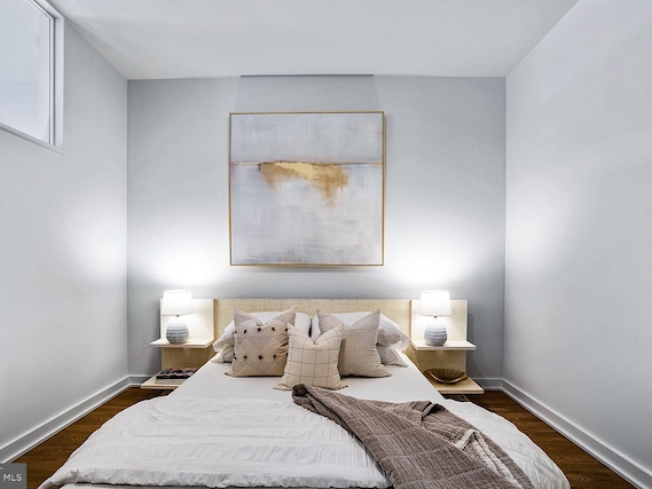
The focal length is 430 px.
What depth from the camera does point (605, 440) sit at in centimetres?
241

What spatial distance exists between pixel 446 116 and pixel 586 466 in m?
2.68

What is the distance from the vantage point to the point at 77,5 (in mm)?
2593

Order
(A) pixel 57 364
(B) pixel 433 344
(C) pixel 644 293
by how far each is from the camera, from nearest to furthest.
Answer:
(C) pixel 644 293, (A) pixel 57 364, (B) pixel 433 344

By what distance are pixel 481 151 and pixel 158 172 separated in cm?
278

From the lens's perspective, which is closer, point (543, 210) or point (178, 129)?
point (543, 210)

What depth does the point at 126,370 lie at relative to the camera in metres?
3.64

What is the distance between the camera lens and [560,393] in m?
2.83

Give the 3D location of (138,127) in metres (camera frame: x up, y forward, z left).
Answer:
(1.02, 3.66, 1.63)

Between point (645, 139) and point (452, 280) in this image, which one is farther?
point (452, 280)

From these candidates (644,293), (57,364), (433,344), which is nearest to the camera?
(644,293)

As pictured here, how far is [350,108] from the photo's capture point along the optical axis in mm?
3644

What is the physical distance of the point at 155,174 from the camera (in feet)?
12.0

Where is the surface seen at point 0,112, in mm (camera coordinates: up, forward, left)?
(721, 2284, 1781)

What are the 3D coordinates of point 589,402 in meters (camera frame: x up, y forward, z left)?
(-0.93, 2.54, -1.54)

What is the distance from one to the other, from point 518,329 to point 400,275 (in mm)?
1008

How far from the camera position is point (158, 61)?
3.33 meters

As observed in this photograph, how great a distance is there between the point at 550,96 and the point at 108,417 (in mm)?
3802

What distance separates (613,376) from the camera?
92.5 inches

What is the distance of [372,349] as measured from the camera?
2.73 metres

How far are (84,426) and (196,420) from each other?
1.50 meters

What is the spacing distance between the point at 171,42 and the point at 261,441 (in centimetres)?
277

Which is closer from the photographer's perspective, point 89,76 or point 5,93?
point 5,93
